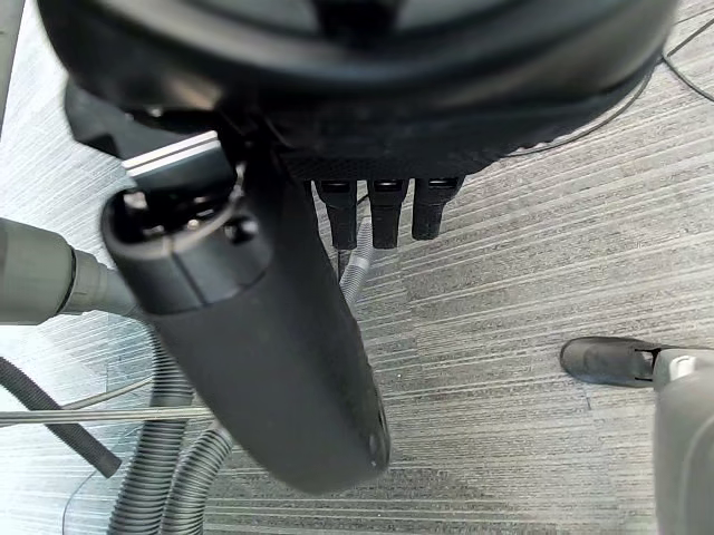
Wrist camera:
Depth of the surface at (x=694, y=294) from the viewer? The z-distance from the camera to the surface at (x=694, y=294) is 474 millimetres.
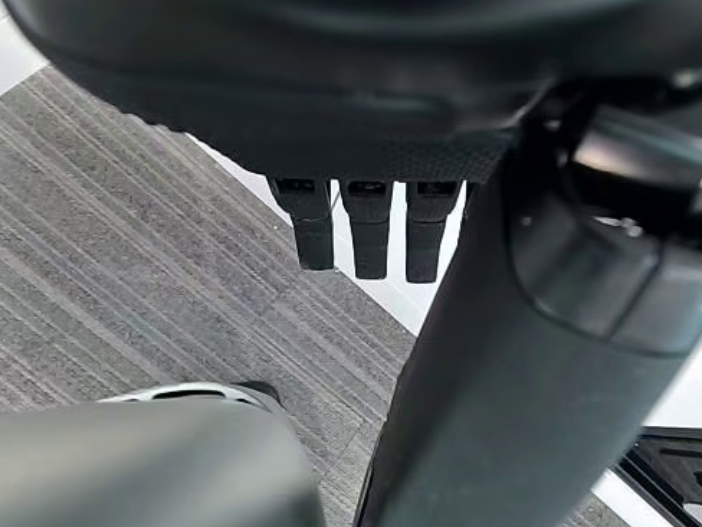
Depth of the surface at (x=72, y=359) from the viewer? The z-distance from the camera to the surface at (x=72, y=359) is 561 millimetres.
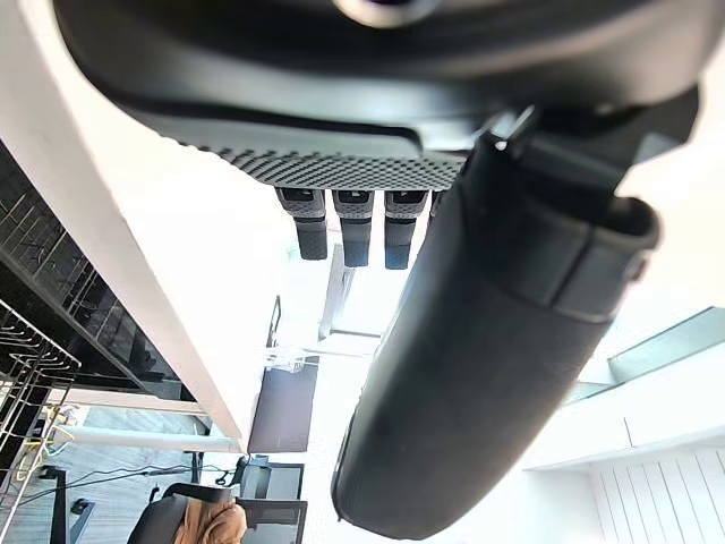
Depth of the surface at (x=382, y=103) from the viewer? The z-distance from the camera to the surface at (x=382, y=103) is 46 millimetres.
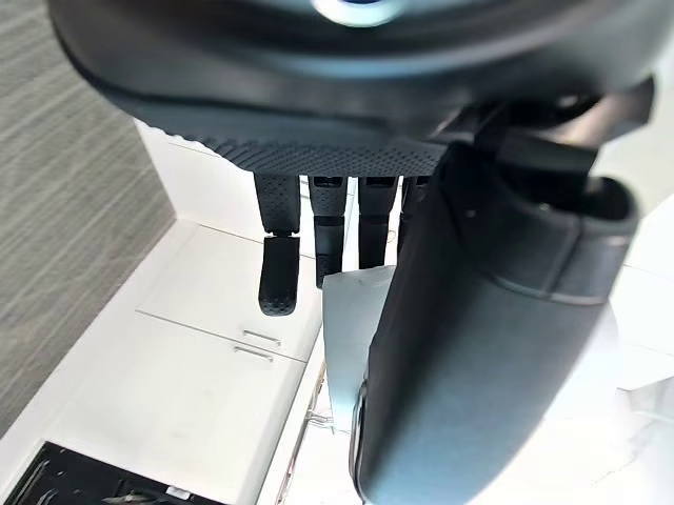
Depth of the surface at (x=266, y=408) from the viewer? The z-distance from the camera to the surface at (x=266, y=408) is 977 millimetres.
